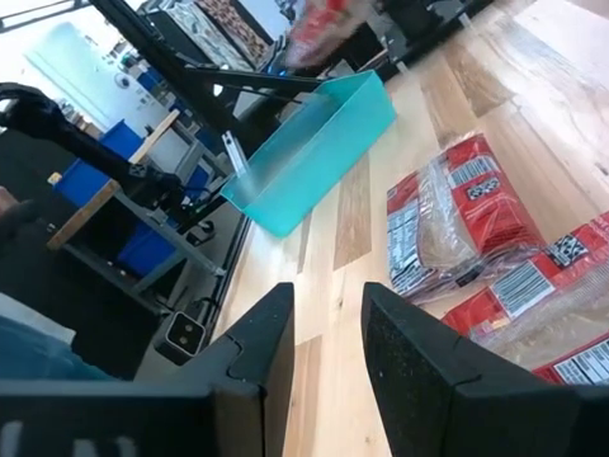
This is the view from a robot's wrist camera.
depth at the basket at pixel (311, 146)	52.5 centimetres
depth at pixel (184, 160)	328.4 centimetres
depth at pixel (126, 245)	291.9 centimetres
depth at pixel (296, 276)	45.9 centimetres
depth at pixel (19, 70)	328.4 centimetres
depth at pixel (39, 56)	332.7 centimetres
